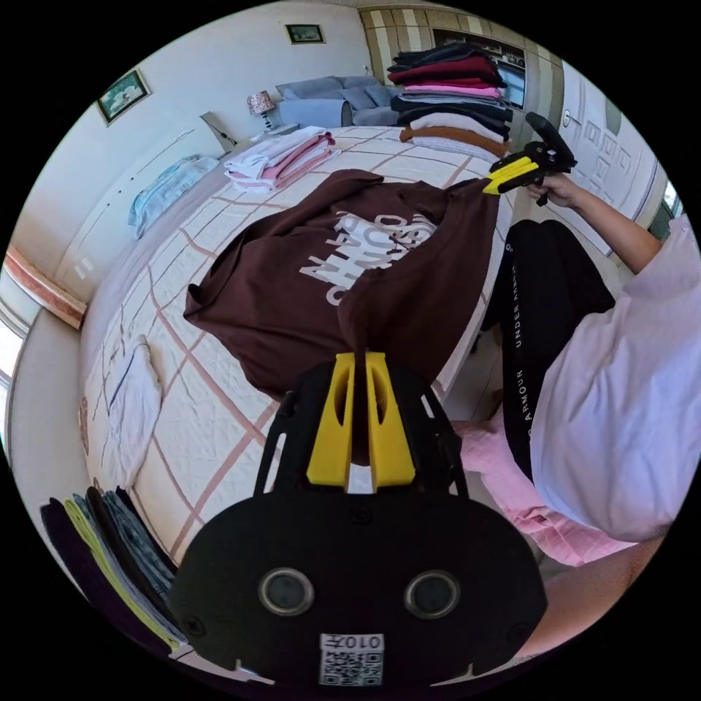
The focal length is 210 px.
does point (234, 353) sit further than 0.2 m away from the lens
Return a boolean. true
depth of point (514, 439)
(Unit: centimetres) around 30.8 cm
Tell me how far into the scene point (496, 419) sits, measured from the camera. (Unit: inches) around 16.5 in
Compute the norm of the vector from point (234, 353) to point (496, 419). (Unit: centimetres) around 57.3 cm
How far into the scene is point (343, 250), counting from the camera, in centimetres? around 30.5 cm
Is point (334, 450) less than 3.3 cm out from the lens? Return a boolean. false
